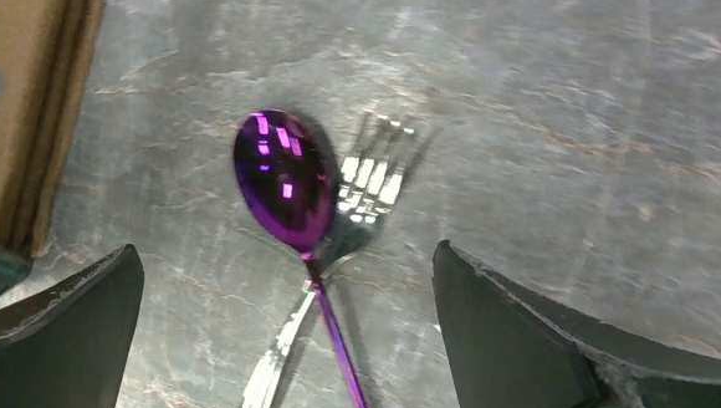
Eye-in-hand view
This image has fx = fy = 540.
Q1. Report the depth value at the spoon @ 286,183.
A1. 19 centimetres

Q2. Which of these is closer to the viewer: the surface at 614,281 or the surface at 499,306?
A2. The surface at 499,306

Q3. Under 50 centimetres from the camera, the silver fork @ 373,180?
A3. Yes

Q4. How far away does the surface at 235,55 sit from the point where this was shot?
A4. 22 centimetres

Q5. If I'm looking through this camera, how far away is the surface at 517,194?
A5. 19 centimetres

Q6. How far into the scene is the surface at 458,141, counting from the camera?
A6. 19 centimetres

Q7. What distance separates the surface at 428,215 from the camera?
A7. 20 centimetres

